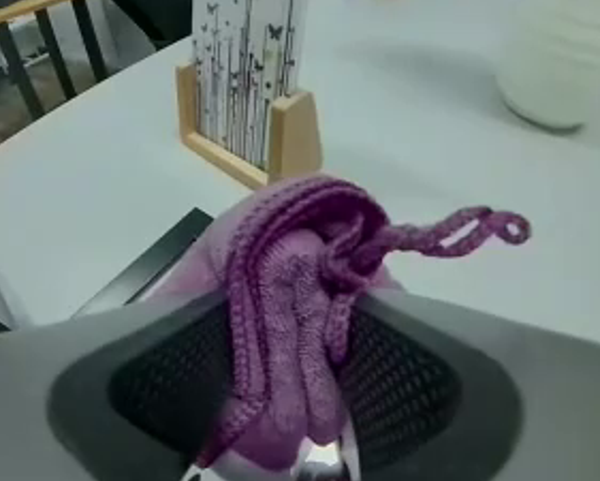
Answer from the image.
What's the depth to the bunched purple cloth @ (293, 283)?
A. 7.4 in
B. 13.6 in
C. 2.2 in
D. 4.1 in
D. 4.1 in
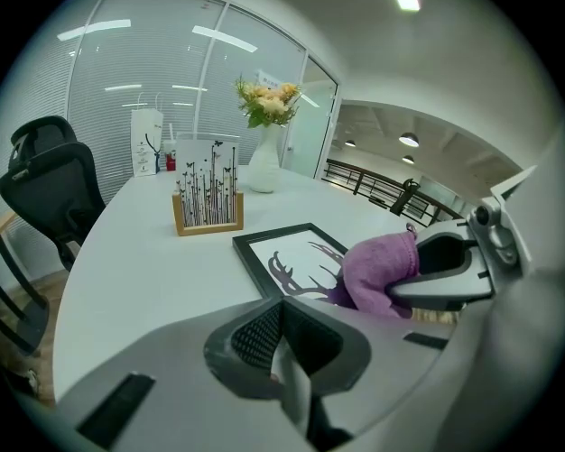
What's the depth to the cloth @ (381, 271)?
A. 2.8 in
B. 1.2 in
C. 1.9 in
D. 4.2 in
D. 4.2 in
